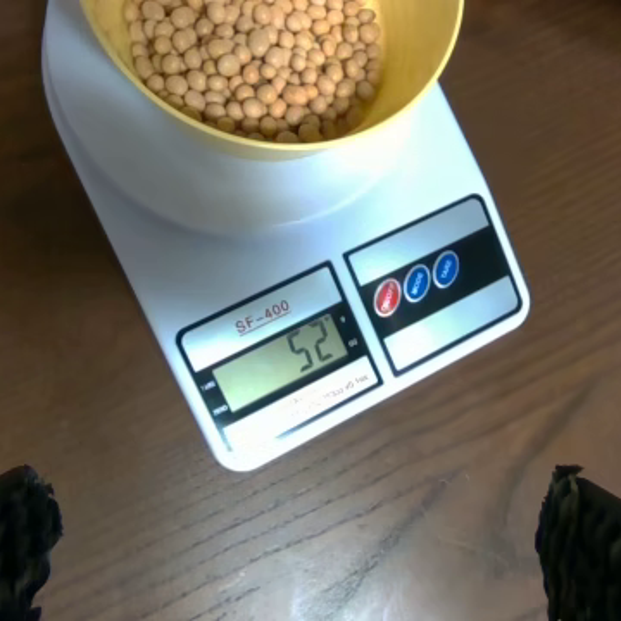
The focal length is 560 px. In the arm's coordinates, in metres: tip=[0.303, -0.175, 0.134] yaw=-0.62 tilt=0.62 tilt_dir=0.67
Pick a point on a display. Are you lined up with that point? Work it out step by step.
Display: at (309, 345)
Spot straight below the gripper: (238, 438)
Gap right in the picture ≈ 0.028 m
Gap up in the picture ≈ 0.037 m
Picture right, in the arm's axes = (cos(yaw), sin(yaw)) = (cos(-0.62), sin(-0.62)) = (0.814, -0.581)
Picture up, in the arm's axes = (-sin(yaw), cos(yaw)) = (0.581, 0.814)
Move = gap right · picture right + gap up · picture up = 0.028 · (0.814, -0.581) + 0.037 · (0.581, 0.814) = (0.044, 0.014) m
New position = tip + move = (0.303, -0.175) + (0.044, 0.014) = (0.347, -0.161) m
Length of the move = √(0.044² + 0.014²) = 0.046 m
Lined up (within 0.02 m)? 0.046 ≥ 0.02, so no
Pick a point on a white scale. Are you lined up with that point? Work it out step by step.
White scale: at (321, 268)
Spot straight below the gripper: (238, 438)
Gap right in the picture ≈ 0.031 m
Gap up in the picture ≈ 0.068 m
Picture right, in the arm's axes = (cos(yaw), sin(yaw)) = (cos(-0.62), sin(-0.62)) = (0.814, -0.581)
Picture up, in the arm's axes = (-sin(yaw), cos(yaw)) = (0.581, 0.814)
Move = gap right · picture right + gap up · picture up = 0.031 · (0.814, -0.581) + 0.068 · (0.581, 0.814) = (0.065, 0.037) m
New position = tip + move = (0.303, -0.175) + (0.065, 0.037) = (0.368, -0.138) m
Length of the move = √(0.065² + 0.037²) = 0.075 m
Lined up (within 0.02 m)? 0.075 ≥ 0.02, so no
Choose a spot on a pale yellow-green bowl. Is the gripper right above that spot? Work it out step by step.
Pale yellow-green bowl: at (406, 43)
Spot straight below the gripper: (238, 438)
Gap right in the picture ≈ 0.053 m
Gap up in the picture ≈ 0.143 m
Picture right, in the arm's axes = (cos(yaw), sin(yaw)) = (cos(-0.62), sin(-0.62)) = (0.814, -0.581)
Picture up, in the arm's axes = (-sin(yaw), cos(yaw)) = (0.581, 0.814)
Move = gap right · picture right + gap up · picture up = 0.053 · (0.814, -0.581) + 0.143 · (0.581, 0.814) = (0.126, 0.086) m
New position = tip + move = (0.303, -0.175) + (0.126, 0.086) = (0.429, -0.089) m
Length of the move = √(0.126² + 0.086²) = 0.153 m
Lined up (within 0.02 m)? 0.153 ≥ 0.02, so no
